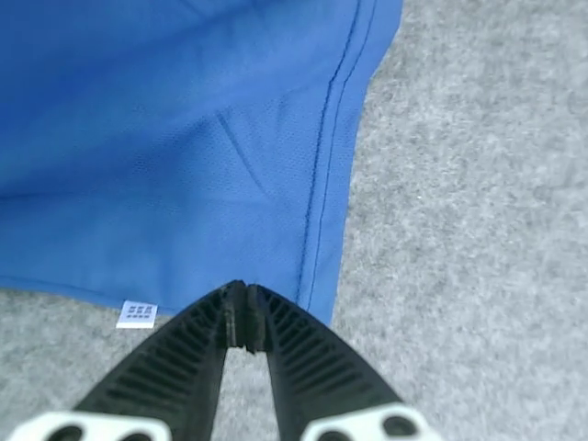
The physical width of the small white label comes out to 15 mm.
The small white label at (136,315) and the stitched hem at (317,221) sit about 91 mm from each other.
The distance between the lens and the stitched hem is 182 mm.
